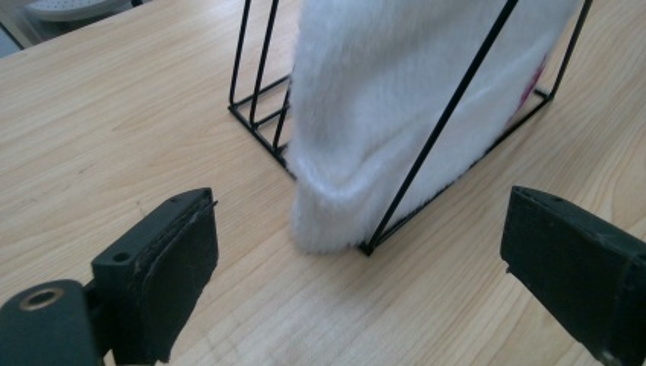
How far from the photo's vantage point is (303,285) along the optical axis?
18.1 centimetres

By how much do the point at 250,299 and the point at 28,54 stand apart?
0.356m

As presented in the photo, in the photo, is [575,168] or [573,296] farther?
[575,168]

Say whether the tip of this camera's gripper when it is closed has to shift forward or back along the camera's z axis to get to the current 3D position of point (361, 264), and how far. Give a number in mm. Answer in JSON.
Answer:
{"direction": "forward", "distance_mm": 72}

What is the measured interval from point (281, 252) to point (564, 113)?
0.744ft

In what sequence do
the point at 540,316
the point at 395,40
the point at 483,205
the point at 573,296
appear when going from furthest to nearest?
the point at 483,205, the point at 540,316, the point at 395,40, the point at 573,296

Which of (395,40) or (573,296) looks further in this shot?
(395,40)

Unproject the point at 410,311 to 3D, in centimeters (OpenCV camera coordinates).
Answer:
(4.5, 6.6, 17.0)

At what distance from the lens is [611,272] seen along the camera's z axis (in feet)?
0.207

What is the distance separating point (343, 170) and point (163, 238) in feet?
0.276

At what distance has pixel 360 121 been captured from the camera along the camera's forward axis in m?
0.135

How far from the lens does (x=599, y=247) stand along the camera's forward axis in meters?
0.065

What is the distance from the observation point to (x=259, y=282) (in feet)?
0.603

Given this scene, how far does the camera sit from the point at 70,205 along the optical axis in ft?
0.724

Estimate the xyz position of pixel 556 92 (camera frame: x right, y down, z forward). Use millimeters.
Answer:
(181, -71, 255)

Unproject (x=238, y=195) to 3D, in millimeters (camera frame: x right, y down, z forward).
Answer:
(-56, 8, 217)

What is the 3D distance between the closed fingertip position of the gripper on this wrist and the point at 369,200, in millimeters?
52

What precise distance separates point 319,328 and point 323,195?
0.242 feet

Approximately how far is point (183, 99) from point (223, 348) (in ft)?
0.656

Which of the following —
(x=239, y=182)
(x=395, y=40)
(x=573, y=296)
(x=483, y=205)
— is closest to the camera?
(x=573, y=296)

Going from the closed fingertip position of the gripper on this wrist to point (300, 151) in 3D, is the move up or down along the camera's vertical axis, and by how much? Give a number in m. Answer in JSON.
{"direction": "up", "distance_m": 0.020}

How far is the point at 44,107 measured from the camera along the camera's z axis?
280 millimetres

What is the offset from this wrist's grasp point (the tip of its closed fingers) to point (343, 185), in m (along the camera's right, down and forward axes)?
(-0.001, -0.007, 0.028)

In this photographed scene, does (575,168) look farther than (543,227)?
Yes

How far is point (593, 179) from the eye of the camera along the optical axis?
0.208 metres

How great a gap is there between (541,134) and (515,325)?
0.138m

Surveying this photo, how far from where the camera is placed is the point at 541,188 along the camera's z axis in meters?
0.206
